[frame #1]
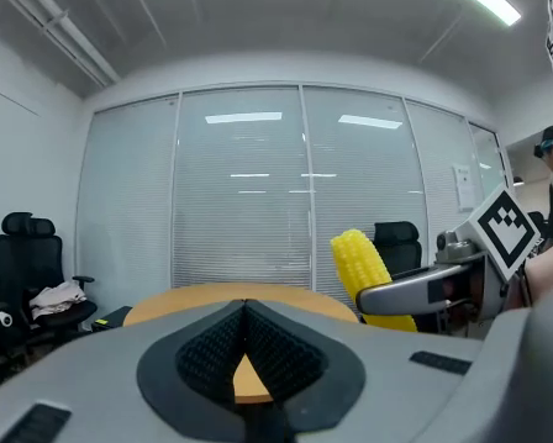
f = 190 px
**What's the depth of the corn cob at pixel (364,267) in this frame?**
about 19 cm

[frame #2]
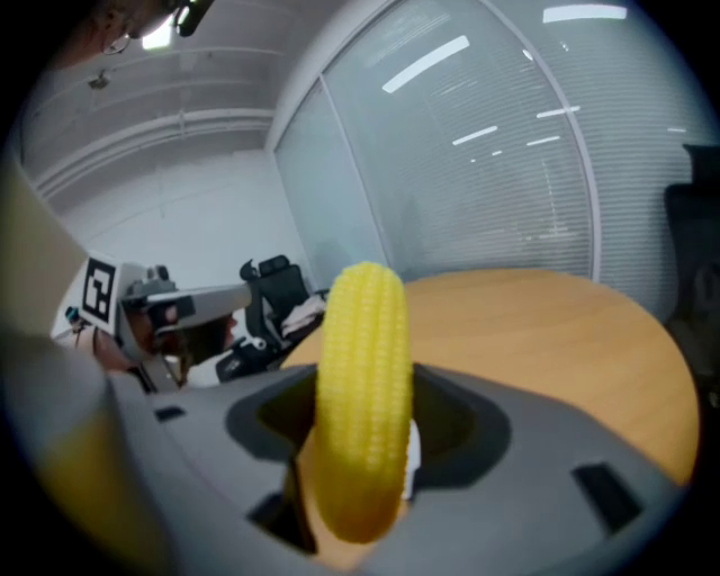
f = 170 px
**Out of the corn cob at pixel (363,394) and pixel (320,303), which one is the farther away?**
pixel (320,303)

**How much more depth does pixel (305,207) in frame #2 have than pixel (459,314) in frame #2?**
about 113 cm

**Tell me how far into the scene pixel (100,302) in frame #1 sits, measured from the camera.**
about 121 cm

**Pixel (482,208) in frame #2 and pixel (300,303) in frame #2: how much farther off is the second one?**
about 123 cm

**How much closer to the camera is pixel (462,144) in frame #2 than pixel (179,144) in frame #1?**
80 cm

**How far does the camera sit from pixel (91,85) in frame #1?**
about 122 cm

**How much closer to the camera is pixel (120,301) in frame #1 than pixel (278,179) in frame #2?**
54 cm

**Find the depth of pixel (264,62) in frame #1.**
about 146 cm

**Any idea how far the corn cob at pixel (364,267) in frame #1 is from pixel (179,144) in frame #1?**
about 161 cm

